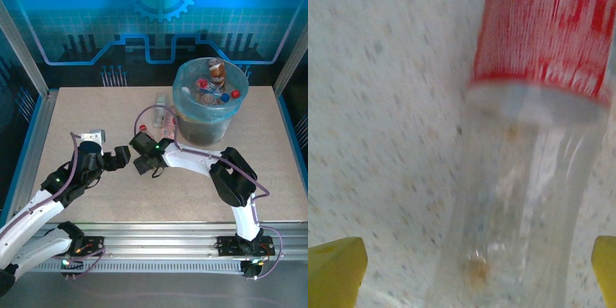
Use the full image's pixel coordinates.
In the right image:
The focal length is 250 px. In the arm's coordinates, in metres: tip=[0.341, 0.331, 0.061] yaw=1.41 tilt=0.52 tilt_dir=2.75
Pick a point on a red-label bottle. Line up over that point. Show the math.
Red-label bottle: pixel (525, 167)
Going straight down, the gripper lands at: (467, 222)
Offset right in the image: about 0.034 m
Offset up in the image: about 0.031 m
Image right, in the arm's axes = (cos(yaw), sin(yaw)) = (cos(1.41), sin(1.41)) = (0.160, 0.987)
Image up, in the arm's axes = (-sin(yaw), cos(yaw)) = (-0.987, 0.160)
Move = offset right * image right + offset up * image up = 0.034 * (0.160, 0.987) + 0.031 * (-0.987, 0.160) = (-0.025, 0.039) m
Target = tip + move = (0.341, 0.331) + (-0.025, 0.039) = (0.316, 0.370) m
Distance to move = sqrt((-0.025)^2 + 0.039^2) = 0.046 m
Already lined up (within 0.02 m)? 0.046 >= 0.02, so no
